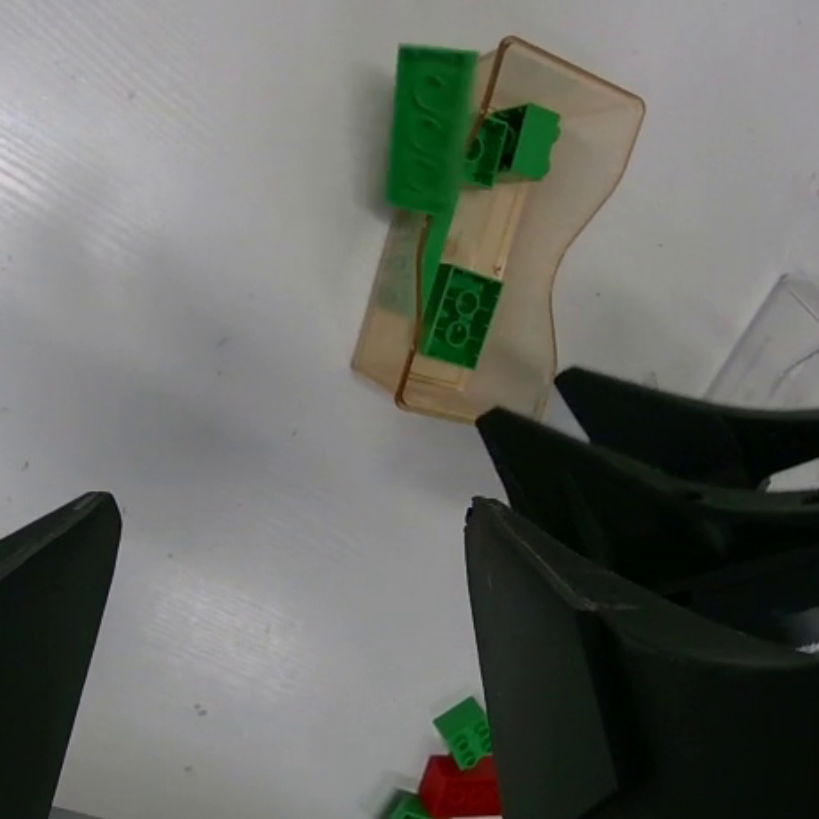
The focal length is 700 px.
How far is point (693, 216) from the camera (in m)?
0.412
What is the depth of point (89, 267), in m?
0.314
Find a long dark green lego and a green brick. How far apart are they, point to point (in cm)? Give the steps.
Long dark green lego: pixel (433, 75), depth: about 28.1 cm
Green brick: pixel (463, 725), depth: about 44.7 cm
Offset in the image plane: about 33.6 cm
Depth offset = 44.7 - 28.1 = 16.6 cm
Distance = sqrt(offset in the image plane^2 + depth offset^2) = sqrt(33.6^2 + 16.6^2) = 37.5 cm
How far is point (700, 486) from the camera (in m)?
0.222
